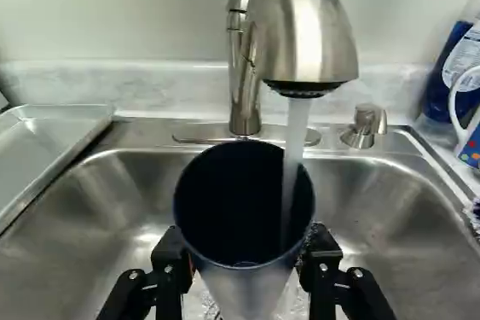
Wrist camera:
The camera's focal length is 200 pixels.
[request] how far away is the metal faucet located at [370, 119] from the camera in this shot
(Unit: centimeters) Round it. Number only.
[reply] 31
